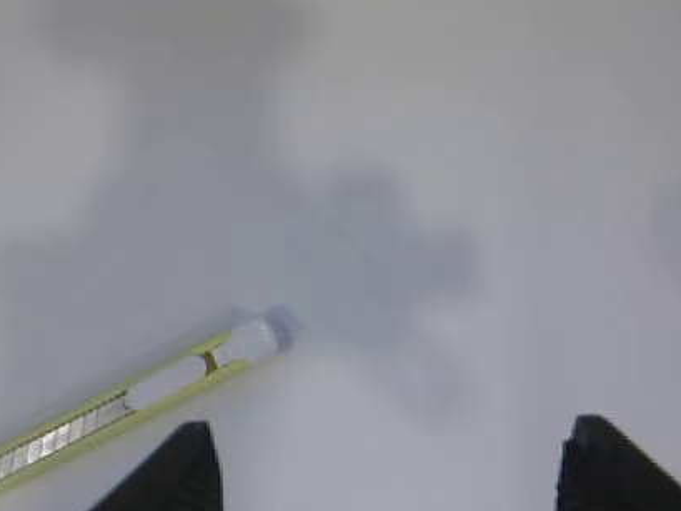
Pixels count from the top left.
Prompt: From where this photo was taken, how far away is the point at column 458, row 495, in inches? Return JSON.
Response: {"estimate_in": 11.2}

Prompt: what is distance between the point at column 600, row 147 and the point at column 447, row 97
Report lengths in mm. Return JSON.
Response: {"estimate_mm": 61}

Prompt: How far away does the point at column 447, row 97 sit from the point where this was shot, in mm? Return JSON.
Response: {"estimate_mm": 307}

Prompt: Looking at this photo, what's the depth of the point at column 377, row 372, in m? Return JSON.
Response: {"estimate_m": 0.290}

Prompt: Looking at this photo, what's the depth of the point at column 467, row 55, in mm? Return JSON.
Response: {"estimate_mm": 309}

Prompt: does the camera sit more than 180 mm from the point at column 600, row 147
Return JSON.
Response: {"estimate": true}

